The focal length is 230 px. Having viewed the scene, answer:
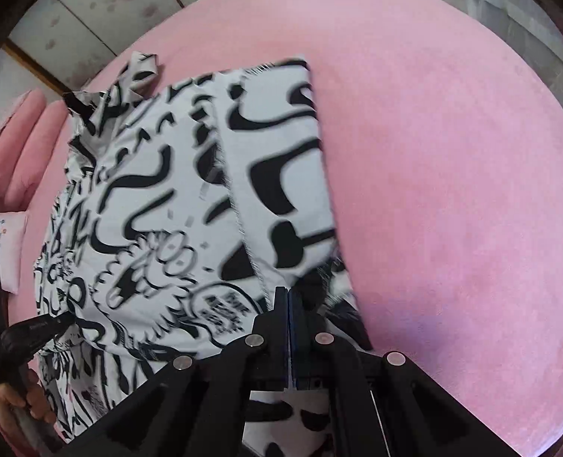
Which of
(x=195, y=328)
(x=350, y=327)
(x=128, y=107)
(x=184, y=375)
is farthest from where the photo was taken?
(x=128, y=107)

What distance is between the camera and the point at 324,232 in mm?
147

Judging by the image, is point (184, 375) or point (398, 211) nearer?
point (184, 375)

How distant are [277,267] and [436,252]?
0.106m

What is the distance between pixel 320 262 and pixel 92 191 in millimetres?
369

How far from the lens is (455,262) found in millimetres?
113

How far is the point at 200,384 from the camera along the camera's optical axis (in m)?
0.059

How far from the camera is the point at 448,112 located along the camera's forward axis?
0.138 meters

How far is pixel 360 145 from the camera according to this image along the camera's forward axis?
0.150 metres

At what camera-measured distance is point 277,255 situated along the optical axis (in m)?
0.156

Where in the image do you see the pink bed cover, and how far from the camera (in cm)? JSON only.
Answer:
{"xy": [443, 205], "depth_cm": 12.2}

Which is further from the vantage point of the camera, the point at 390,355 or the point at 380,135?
the point at 380,135

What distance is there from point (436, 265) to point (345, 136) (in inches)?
4.37

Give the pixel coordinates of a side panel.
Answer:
(282, 150)

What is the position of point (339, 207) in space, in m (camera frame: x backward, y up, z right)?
(-0.146, 0.014, 0.038)

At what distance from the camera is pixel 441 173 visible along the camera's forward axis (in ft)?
0.418

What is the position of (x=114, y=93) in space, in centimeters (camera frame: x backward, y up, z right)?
(-27.5, 24.8, -29.9)

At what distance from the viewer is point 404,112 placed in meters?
0.147

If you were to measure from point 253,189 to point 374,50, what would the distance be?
220mm
